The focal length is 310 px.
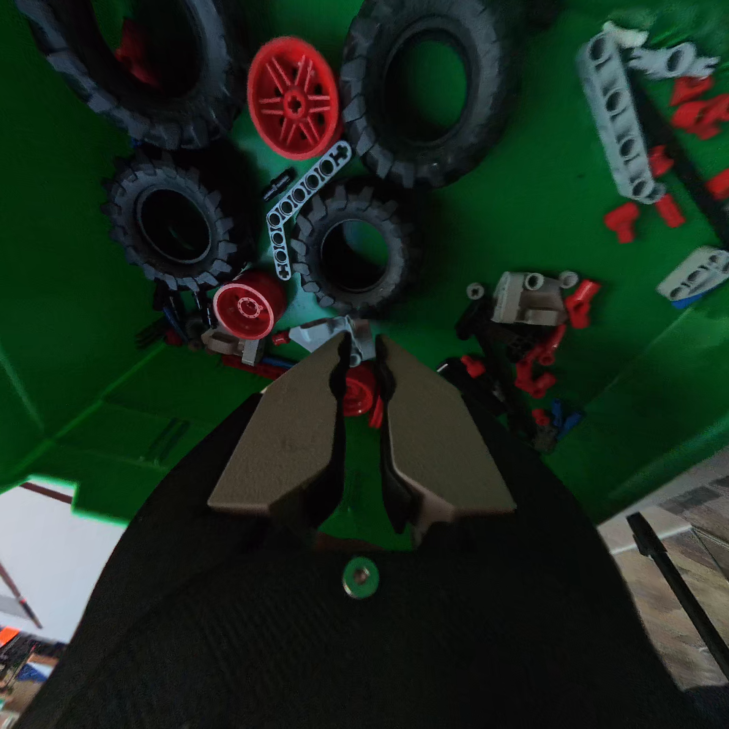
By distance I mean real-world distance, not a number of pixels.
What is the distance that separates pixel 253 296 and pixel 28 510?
0.47 meters

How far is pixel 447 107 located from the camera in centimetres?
11.1

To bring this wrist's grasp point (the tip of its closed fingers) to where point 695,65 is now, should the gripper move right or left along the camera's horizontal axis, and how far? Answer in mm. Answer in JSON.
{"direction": "right", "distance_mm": 103}

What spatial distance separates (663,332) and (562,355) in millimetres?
46

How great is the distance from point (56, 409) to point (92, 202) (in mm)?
90

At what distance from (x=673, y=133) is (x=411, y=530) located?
186mm

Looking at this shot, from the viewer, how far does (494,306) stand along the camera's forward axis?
0.490 ft

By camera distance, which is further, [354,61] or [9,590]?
[9,590]

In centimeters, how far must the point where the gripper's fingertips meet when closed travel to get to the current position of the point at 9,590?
104.7

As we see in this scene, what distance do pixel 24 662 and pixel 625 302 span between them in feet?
22.65

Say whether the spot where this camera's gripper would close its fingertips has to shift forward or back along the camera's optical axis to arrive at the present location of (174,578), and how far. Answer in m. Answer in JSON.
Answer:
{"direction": "back", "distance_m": 0.100}

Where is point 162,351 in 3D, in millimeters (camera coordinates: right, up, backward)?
(-123, 8, -186)

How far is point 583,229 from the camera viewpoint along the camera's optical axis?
13.1 centimetres

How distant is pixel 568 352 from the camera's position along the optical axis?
167mm

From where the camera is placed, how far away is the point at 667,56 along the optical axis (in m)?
0.09

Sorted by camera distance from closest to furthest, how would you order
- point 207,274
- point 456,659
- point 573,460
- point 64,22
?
1. point 456,659
2. point 64,22
3. point 207,274
4. point 573,460

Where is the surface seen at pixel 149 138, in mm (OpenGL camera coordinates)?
(-70, 74, -100)

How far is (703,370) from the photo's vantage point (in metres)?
0.14

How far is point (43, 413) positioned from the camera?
0.13m

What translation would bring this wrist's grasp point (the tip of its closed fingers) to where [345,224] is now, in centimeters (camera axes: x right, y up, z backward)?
(-0.8, 4.8, 1.5)

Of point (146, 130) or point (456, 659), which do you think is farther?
point (146, 130)

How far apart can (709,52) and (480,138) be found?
0.240ft

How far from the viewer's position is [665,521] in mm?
1546

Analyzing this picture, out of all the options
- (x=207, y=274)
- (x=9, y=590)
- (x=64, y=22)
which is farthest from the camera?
(x=9, y=590)

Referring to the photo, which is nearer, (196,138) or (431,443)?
(431,443)

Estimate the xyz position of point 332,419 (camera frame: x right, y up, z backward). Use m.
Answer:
(-0.009, -0.015, -0.086)

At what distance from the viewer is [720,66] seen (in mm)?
96
